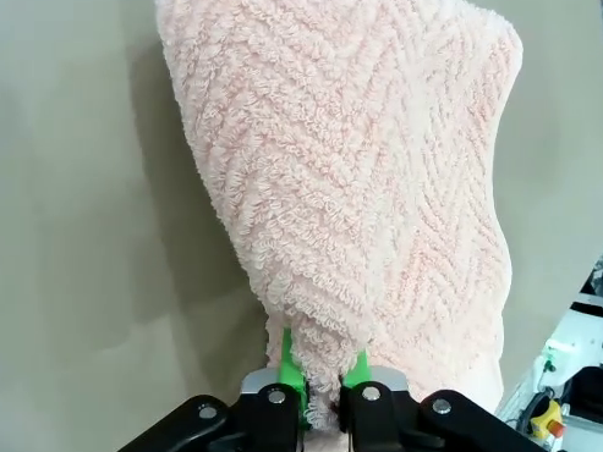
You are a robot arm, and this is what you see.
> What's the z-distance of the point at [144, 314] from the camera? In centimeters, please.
16.9
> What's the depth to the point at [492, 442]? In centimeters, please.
8.4
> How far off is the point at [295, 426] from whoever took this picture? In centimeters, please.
9.9
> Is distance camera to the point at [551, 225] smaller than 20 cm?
nope
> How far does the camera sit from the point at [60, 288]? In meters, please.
0.145
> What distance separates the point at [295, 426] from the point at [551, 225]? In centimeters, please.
49.6
